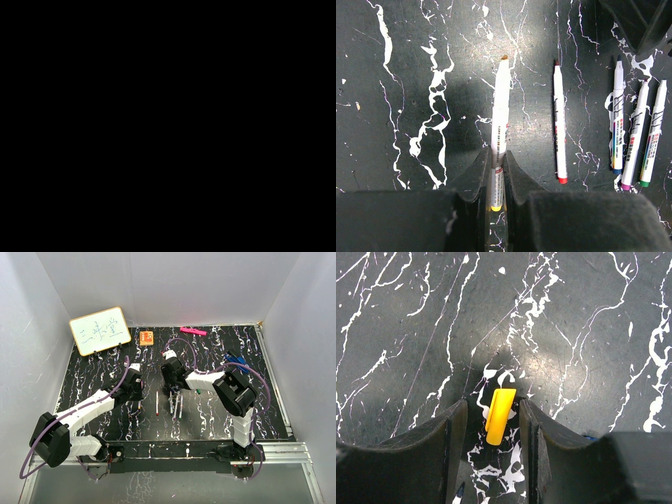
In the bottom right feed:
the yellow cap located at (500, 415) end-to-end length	0.042 m
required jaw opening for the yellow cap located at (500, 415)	0.014 m
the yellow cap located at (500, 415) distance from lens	0.146 m
